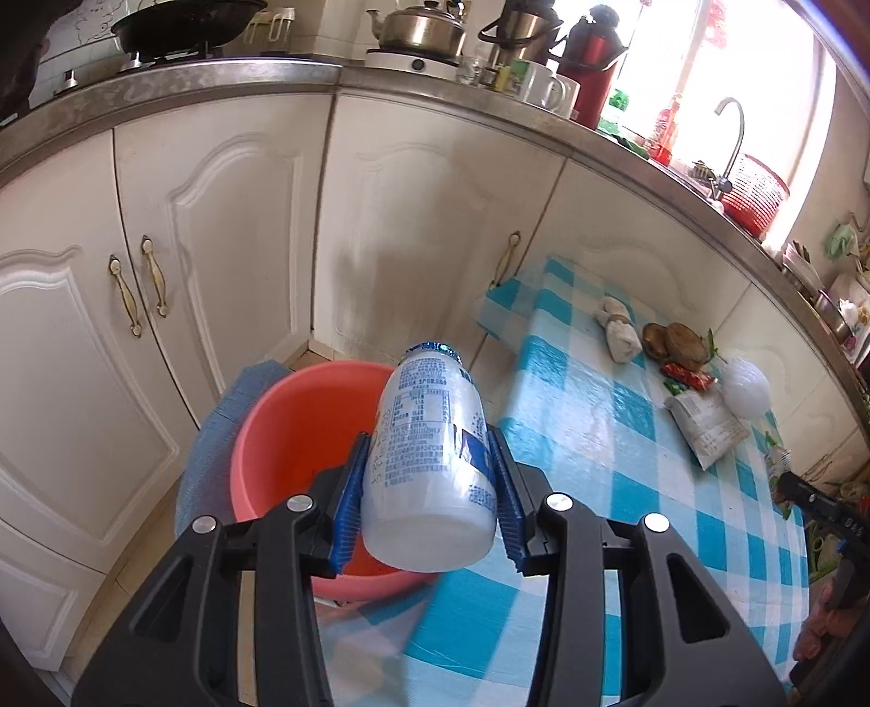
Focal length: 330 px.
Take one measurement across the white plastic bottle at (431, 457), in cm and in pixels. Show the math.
Physical span ≈ 3.6 cm
Edge pixels: (368, 457), (489, 457)
Span in pixels = 489 − 368 = 121 px
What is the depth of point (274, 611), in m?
0.043
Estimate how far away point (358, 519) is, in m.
0.085
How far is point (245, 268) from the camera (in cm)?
51.3
